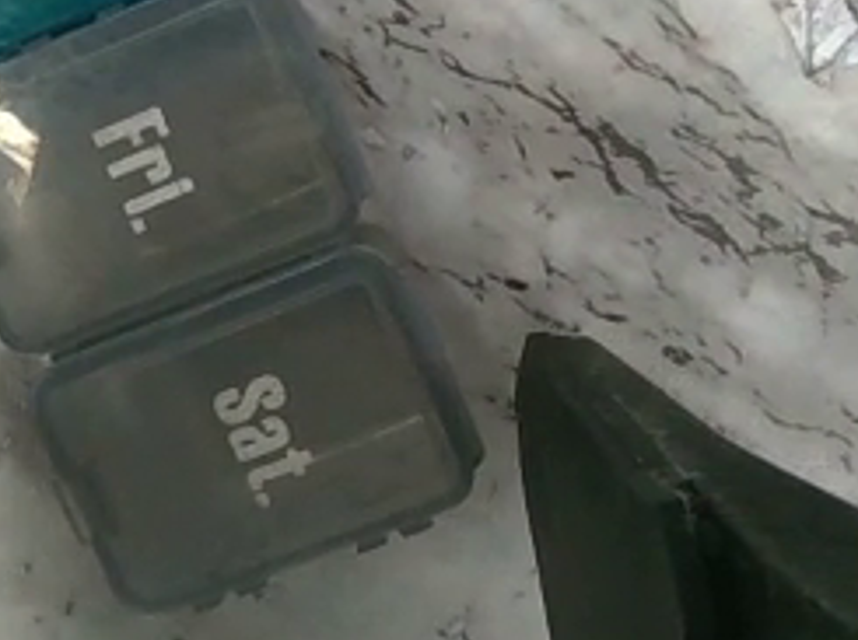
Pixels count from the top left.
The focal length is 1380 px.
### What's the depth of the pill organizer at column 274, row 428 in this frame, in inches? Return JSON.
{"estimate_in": 5.2}

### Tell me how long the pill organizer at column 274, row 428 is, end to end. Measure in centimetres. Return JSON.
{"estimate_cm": 3.9}

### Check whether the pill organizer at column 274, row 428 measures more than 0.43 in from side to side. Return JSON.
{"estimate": true}

